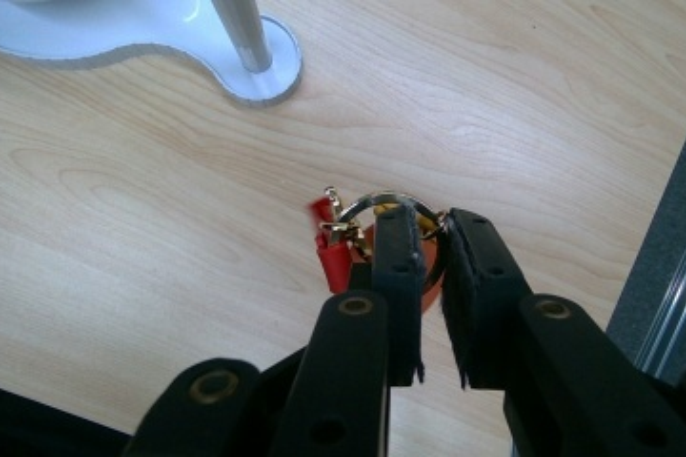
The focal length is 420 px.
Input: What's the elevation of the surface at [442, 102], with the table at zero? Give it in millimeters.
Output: About 0 mm.
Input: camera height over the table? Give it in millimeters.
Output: About 297 mm.
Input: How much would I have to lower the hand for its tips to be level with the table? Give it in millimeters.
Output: About 188 mm.
